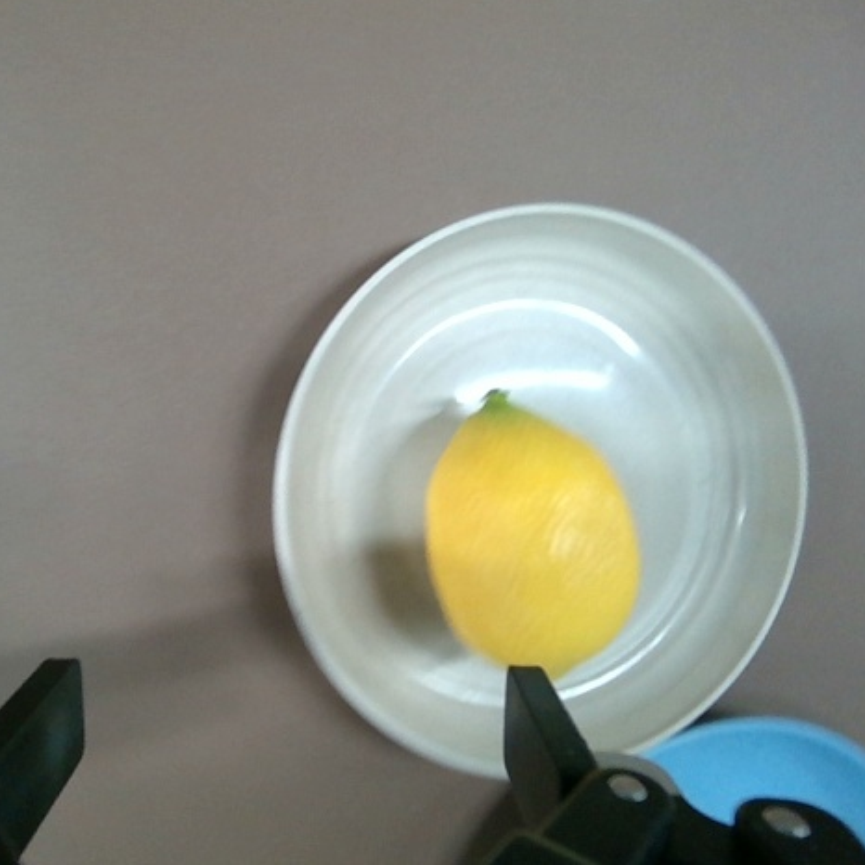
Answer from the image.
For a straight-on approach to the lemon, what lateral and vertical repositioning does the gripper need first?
66 millimetres right, 29 millimetres up.
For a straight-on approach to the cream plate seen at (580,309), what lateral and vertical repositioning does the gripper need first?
98 millimetres right, 96 millimetres up.
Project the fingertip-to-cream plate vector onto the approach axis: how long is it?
106 millimetres.
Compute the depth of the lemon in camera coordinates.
210 millimetres.
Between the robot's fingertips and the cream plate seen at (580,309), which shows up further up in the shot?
The cream plate seen at (580,309).
